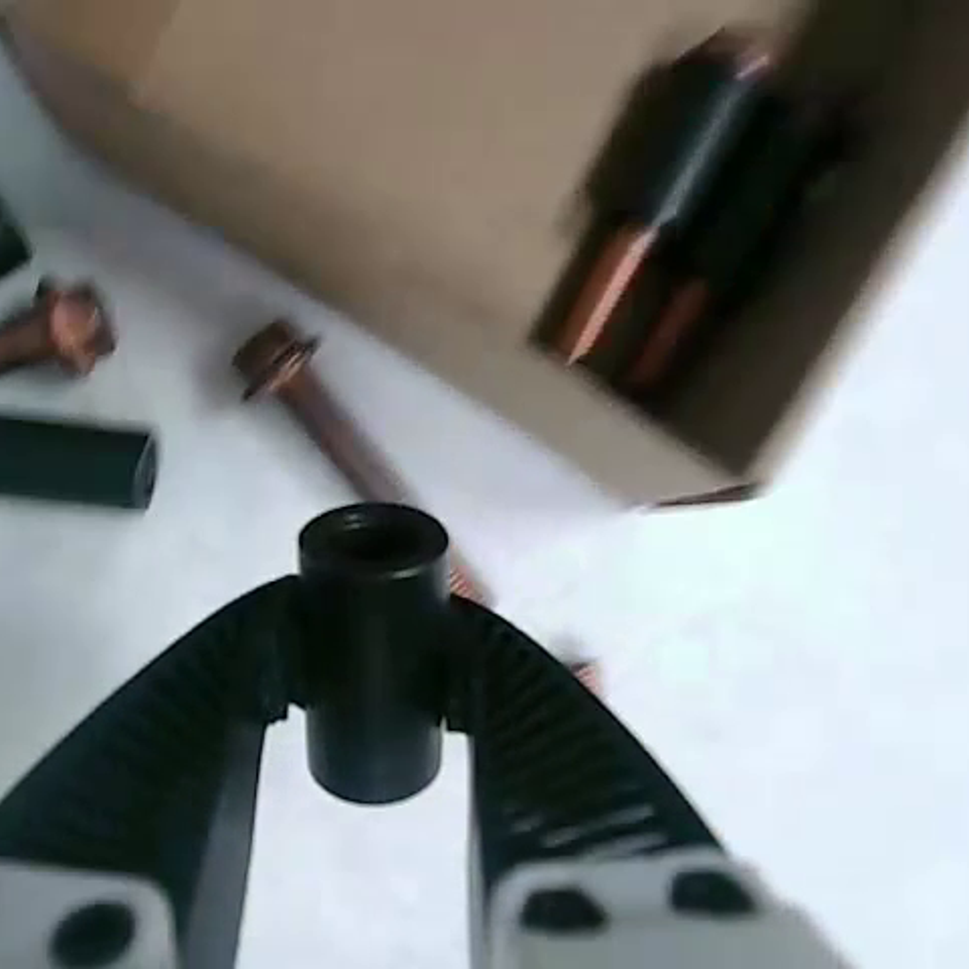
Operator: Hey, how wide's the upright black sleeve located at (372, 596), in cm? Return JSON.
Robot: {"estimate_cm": 2.1}
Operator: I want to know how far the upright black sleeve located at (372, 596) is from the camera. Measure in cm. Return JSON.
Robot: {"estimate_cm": 11.7}
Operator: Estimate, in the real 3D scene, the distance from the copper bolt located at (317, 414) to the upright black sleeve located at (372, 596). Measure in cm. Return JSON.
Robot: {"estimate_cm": 7.3}
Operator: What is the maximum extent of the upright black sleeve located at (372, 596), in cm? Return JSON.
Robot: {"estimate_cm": 4.4}
